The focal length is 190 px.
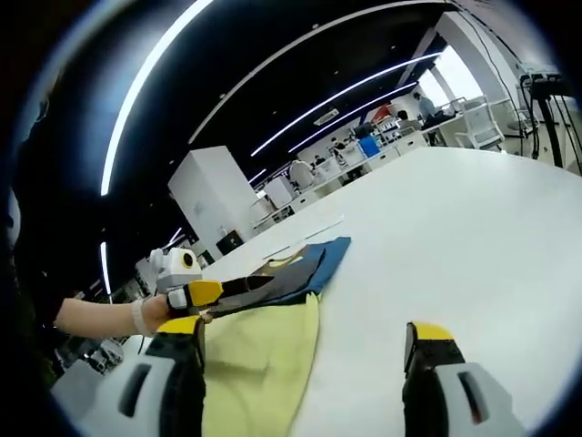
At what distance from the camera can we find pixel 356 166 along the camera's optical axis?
2130 mm

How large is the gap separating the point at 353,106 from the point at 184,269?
6.131 metres

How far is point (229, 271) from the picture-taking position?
2.447 ft

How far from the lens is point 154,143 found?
1.925 m

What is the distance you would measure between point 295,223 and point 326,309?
2.187ft

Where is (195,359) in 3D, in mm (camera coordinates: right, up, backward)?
(-49, -58, -63)

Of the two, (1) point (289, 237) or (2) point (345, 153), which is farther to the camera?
(2) point (345, 153)

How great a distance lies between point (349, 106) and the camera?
4728 millimetres

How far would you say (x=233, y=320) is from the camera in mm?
298

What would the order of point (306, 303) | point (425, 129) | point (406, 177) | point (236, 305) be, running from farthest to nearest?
1. point (425, 129)
2. point (406, 177)
3. point (236, 305)
4. point (306, 303)

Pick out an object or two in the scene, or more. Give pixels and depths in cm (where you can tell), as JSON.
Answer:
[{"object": "shirt", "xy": [305, 266]}, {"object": "yellow-green cloth", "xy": [264, 351], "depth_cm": 18.3}, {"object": "table", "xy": [455, 237], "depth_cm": 16.3}]

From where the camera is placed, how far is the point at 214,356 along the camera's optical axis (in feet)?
0.714

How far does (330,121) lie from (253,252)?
5.418 m

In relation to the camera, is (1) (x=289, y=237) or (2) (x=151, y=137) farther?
(2) (x=151, y=137)

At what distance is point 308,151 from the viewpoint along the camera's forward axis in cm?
531.2

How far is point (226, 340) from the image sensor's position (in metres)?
0.244

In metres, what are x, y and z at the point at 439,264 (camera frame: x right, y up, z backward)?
(0.133, -0.031, -0.150)

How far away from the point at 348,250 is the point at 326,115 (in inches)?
222.60
